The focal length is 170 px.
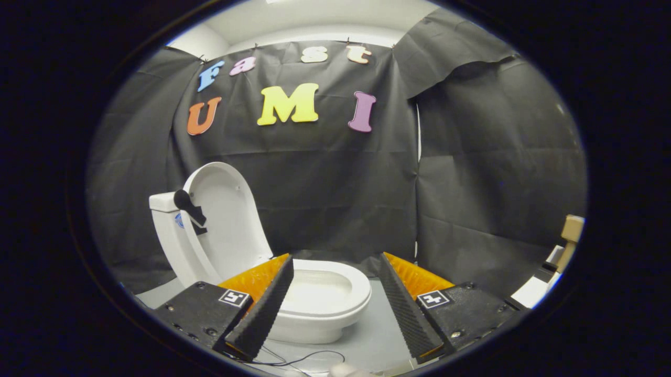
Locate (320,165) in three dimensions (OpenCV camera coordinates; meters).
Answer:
(-0.119, -0.173, 1.004)

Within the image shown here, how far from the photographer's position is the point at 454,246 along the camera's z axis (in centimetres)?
59.9

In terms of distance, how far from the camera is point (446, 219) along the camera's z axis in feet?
2.230

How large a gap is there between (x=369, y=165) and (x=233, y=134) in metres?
0.915

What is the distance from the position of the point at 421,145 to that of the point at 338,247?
92.4cm

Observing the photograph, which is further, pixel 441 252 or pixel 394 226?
pixel 394 226

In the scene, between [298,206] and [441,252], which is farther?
[298,206]

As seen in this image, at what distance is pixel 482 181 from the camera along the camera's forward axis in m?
0.477

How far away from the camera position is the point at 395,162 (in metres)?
0.955

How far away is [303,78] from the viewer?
85.2 centimetres

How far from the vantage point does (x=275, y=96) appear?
33.71 inches

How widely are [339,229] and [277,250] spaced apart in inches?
19.53

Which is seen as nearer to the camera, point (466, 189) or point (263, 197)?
point (466, 189)

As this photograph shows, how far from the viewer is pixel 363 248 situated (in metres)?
1.102

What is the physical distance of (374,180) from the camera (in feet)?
3.368

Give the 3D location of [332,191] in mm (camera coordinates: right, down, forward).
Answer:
(-51, 4, 1045)

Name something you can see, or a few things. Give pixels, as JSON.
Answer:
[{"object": "toilet lid", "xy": [226, 220]}, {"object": "bowl", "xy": [325, 294]}, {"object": "tank", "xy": [169, 230]}]

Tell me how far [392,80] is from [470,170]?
0.842 meters
